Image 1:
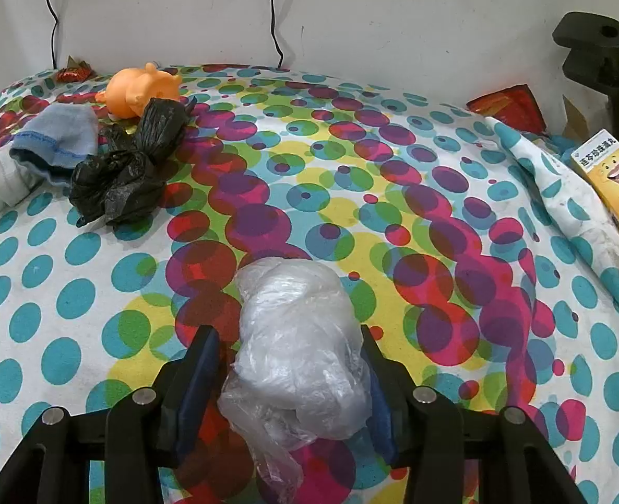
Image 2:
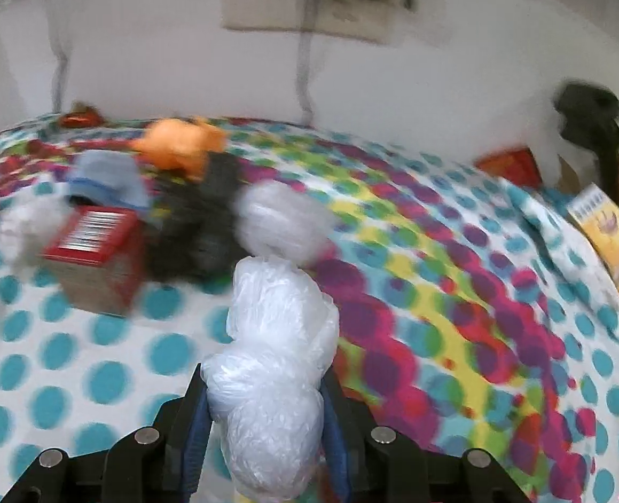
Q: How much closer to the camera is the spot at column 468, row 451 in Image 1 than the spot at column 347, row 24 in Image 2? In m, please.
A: 0.212
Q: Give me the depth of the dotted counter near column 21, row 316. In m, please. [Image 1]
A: 0.117
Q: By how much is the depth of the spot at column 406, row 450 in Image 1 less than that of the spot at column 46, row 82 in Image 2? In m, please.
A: 0.284
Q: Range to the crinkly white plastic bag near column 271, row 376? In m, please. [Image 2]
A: 0.093
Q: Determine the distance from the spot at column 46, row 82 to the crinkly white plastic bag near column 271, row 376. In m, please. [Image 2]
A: 0.572
